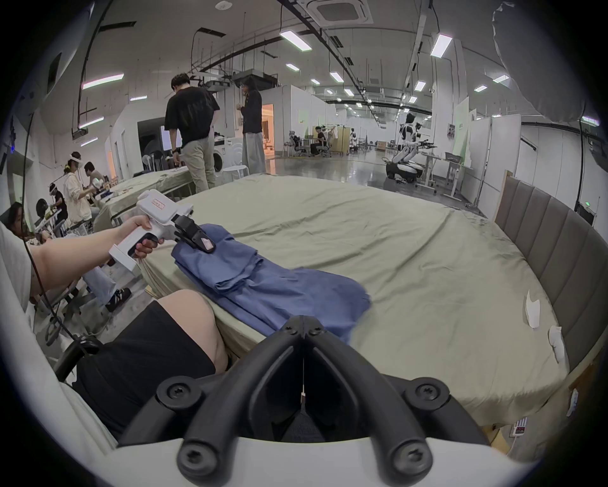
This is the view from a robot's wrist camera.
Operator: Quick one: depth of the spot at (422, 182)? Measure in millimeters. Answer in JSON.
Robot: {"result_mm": 3398}
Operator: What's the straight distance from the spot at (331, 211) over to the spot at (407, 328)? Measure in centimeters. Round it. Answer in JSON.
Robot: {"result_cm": 55}
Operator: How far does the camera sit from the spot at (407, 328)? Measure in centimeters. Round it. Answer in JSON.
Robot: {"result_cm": 28}
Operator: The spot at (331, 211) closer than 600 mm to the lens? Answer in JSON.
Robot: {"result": false}
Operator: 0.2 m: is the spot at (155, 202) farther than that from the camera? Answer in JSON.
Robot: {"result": true}
